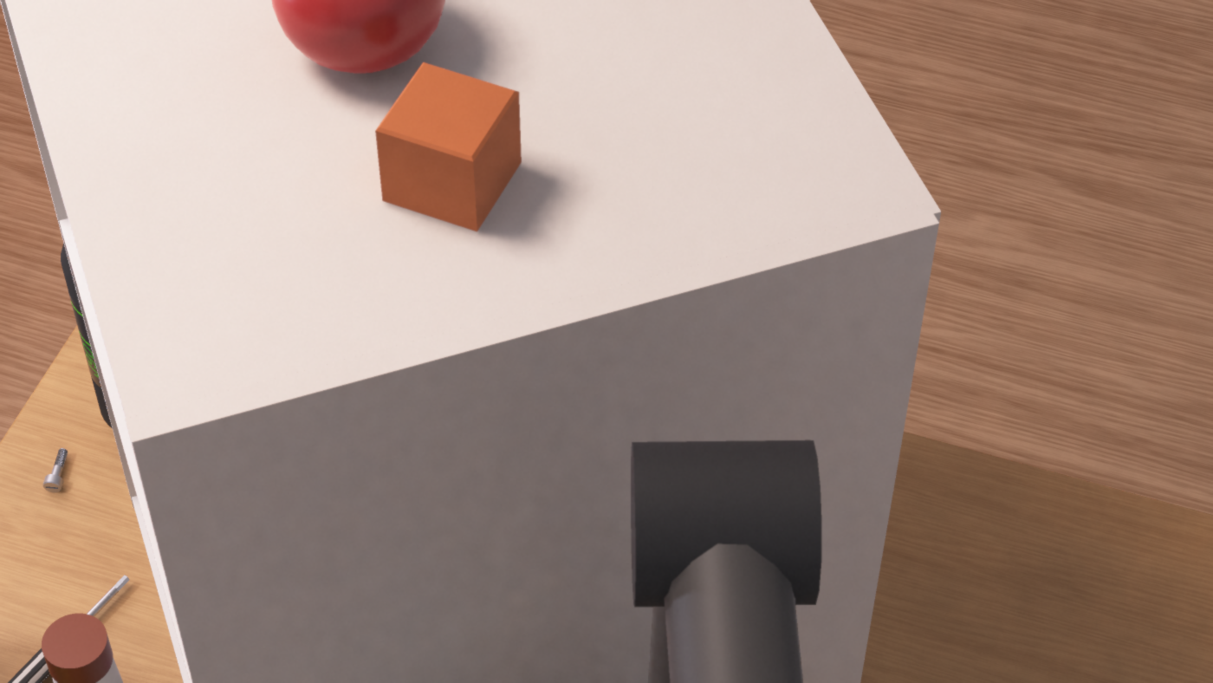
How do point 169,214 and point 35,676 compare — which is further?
point 35,676

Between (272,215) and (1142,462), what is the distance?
1.580 m

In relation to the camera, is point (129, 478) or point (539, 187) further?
point (129, 478)

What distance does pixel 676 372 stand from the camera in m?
0.867

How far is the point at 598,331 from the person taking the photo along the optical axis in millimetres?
832

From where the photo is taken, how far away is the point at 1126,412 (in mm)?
2323

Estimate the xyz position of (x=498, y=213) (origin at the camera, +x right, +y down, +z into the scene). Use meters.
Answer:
(-0.041, -0.048, 0.858)

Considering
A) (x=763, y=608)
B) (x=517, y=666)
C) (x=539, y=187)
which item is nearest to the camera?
(x=763, y=608)

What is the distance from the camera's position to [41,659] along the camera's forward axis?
129.7 centimetres

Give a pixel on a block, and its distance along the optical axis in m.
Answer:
(449,146), 0.825 m

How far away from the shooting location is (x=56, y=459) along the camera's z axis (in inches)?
54.93

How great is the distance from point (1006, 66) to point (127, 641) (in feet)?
5.252

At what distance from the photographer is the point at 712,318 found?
0.850 m

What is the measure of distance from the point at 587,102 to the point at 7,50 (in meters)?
1.909

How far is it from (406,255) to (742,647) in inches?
8.95

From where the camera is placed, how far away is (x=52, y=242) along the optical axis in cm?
246.5

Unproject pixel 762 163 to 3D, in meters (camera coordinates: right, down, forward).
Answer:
(0.060, -0.068, 0.876)

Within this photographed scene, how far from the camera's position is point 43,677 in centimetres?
129.5
